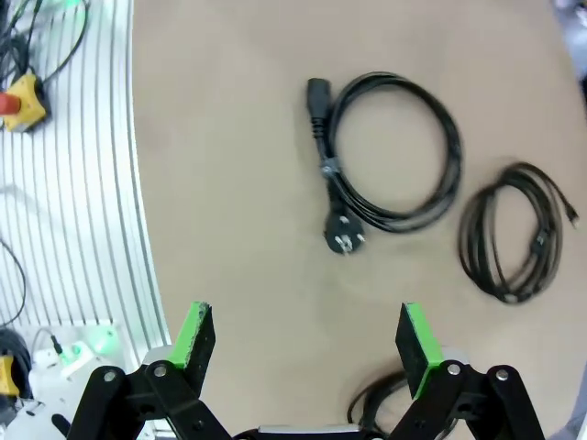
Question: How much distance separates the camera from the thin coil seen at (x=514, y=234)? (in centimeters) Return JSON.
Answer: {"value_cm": 32.6}

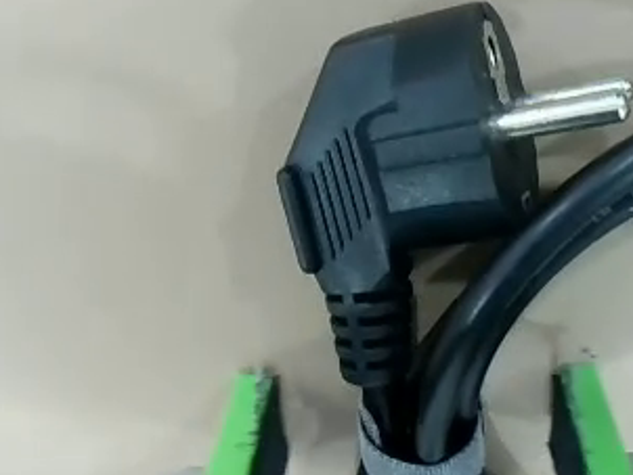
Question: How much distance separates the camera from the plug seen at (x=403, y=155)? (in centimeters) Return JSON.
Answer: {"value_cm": 10.5}

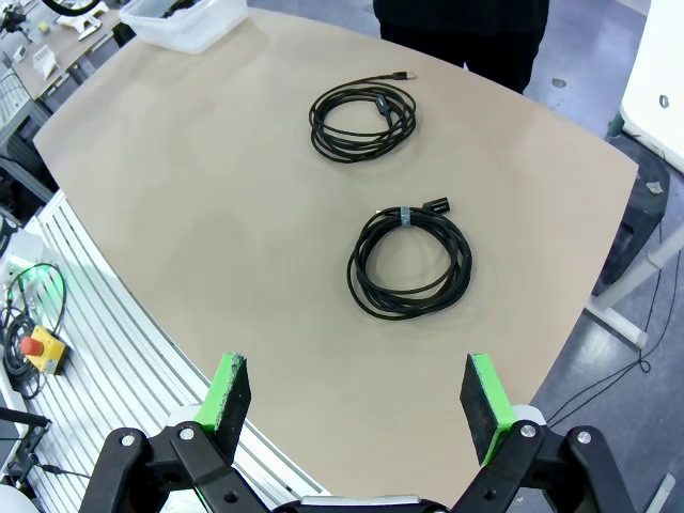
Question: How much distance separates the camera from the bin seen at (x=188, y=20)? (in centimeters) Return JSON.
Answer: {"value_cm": 61.3}

